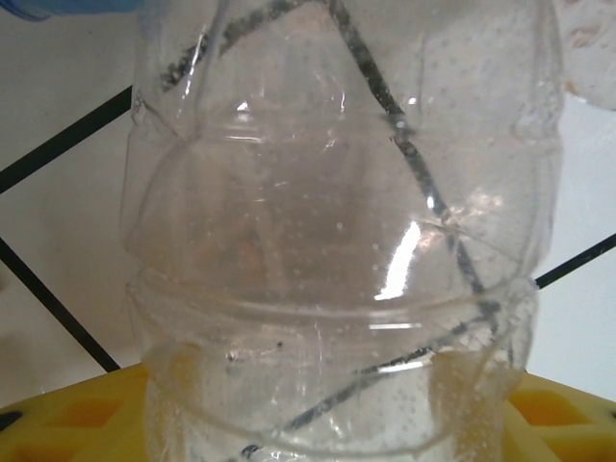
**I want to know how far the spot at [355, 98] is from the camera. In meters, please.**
Estimated at 0.09 m.

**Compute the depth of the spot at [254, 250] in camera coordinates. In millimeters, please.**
Somewhere near 98 mm.

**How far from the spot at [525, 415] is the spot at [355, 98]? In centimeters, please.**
Straight line: 8 cm.

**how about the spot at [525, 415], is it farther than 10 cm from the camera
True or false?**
false

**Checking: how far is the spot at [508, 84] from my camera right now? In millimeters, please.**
95 mm, roughly.

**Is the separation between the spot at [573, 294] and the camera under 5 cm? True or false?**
false

